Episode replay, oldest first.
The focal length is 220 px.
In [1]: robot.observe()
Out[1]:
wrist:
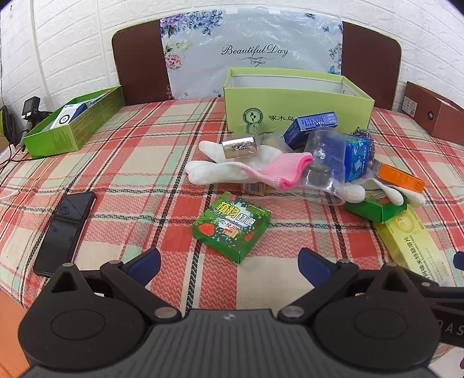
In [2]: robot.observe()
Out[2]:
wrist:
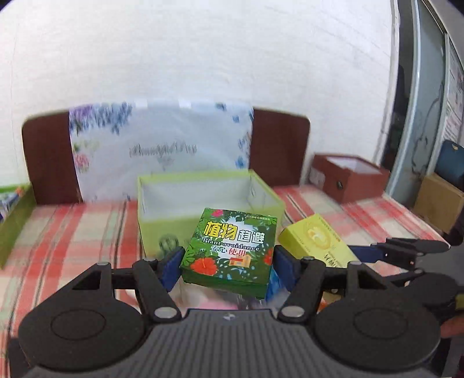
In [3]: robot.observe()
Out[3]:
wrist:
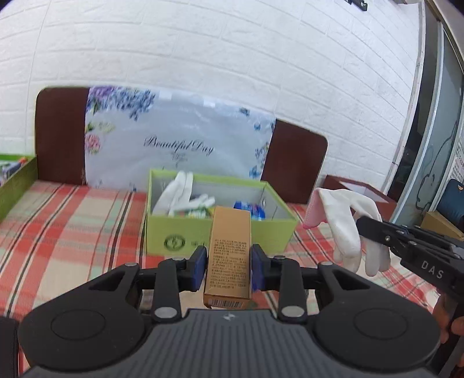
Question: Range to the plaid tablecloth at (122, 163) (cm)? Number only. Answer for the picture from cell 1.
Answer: 34.0

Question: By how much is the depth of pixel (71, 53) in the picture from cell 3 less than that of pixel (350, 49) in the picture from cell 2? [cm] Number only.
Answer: 22.8

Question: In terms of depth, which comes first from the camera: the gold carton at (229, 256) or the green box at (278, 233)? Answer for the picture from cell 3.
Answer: gold carton

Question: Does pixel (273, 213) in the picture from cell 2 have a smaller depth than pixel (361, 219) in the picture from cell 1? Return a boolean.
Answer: false

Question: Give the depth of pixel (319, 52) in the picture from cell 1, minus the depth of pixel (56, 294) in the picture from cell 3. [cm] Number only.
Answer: 22.9

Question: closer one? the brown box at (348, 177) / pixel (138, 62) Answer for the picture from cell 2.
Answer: pixel (138, 62)

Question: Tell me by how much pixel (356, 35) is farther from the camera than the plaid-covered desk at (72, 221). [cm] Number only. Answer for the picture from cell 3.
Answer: 13.3

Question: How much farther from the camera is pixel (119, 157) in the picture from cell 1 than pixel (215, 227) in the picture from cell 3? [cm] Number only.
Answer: 20.5

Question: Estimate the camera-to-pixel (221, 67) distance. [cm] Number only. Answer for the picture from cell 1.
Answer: 50.0

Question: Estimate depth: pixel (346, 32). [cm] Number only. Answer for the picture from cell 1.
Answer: 38.2

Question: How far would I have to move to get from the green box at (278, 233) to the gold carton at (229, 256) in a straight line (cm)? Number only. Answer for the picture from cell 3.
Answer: 28.1

